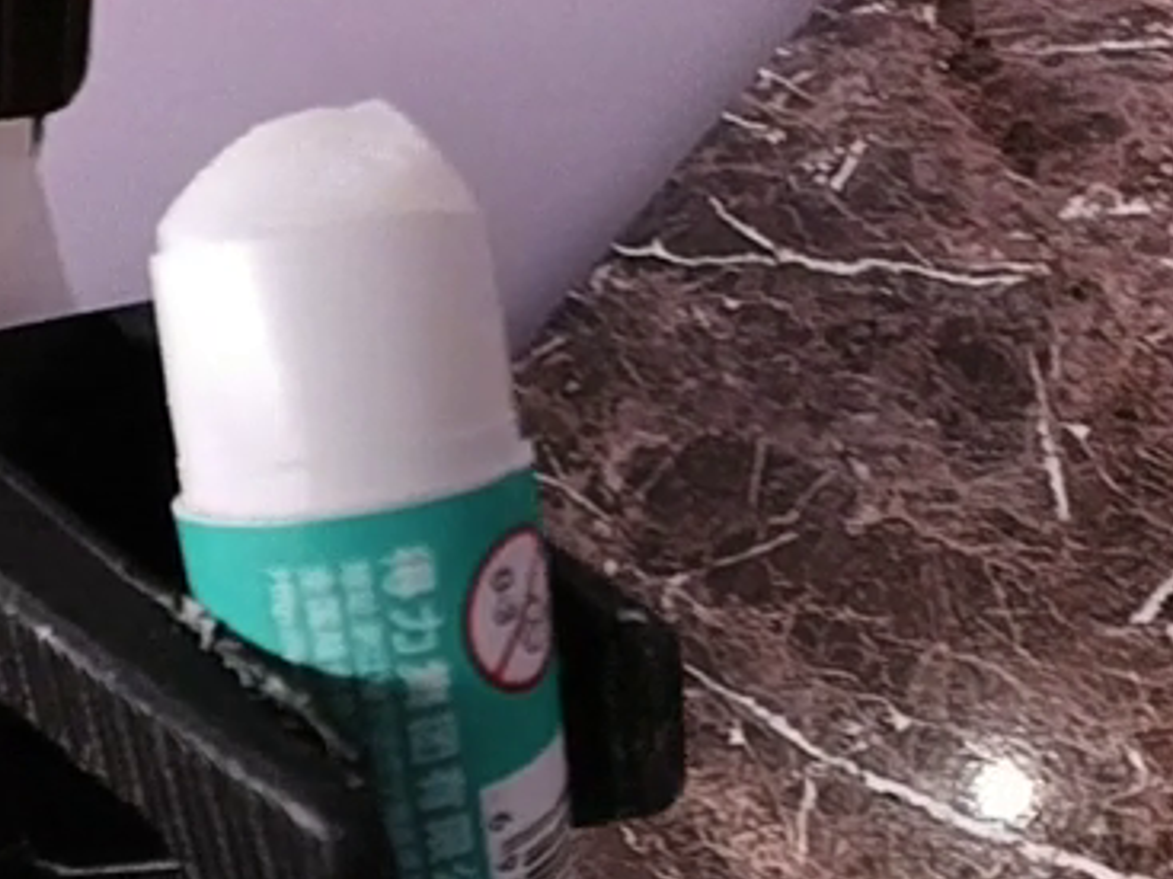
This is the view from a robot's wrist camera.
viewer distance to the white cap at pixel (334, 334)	2.3 inches
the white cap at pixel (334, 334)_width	0.8 inches
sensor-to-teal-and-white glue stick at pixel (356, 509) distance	2.4 inches
